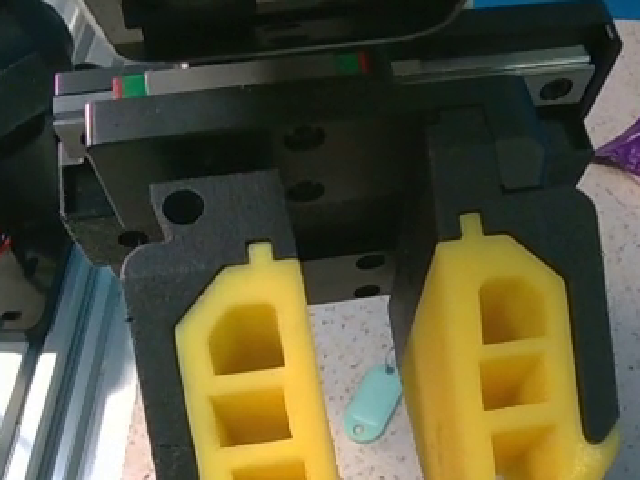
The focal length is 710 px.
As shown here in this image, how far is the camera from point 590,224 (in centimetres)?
11.3

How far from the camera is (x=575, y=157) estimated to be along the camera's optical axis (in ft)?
0.47

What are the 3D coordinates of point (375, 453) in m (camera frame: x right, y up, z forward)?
(0.028, -0.108, 0.352)

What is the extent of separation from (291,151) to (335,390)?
0.894ft

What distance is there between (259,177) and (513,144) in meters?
0.04

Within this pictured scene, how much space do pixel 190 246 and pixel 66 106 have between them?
38 mm

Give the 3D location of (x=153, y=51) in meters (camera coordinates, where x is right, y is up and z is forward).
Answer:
(-0.026, 0.029, 0.115)

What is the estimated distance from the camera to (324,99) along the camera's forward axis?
121mm

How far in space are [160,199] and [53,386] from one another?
303 millimetres

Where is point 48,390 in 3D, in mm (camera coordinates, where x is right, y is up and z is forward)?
(-144, -80, 380)

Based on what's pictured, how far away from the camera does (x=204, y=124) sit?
11.8cm

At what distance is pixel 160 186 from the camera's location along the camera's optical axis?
11.7 cm

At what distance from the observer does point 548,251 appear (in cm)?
11.1

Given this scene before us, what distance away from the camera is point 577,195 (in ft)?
0.37

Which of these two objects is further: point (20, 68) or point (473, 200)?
point (20, 68)

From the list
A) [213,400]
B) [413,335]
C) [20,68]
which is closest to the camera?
[213,400]

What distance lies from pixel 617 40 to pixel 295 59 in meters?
0.06

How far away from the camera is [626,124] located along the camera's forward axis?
1.742 feet

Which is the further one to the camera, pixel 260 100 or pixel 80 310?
pixel 80 310

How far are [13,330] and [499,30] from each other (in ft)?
1.12

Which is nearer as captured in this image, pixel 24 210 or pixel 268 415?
pixel 268 415

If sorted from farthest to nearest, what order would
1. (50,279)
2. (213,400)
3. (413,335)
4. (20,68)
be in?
(50,279), (20,68), (413,335), (213,400)

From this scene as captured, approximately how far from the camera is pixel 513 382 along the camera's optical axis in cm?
11.1
